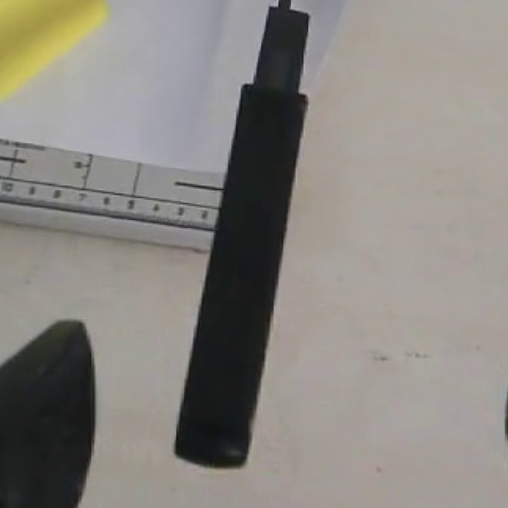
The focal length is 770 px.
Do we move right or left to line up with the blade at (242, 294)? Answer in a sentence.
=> The answer is left.
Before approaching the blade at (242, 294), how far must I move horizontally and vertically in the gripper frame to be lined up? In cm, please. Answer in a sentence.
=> Go 1.5 cm left and 2.4 cm down.
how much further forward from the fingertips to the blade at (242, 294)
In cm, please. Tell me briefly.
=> Looks like 6.9 cm.
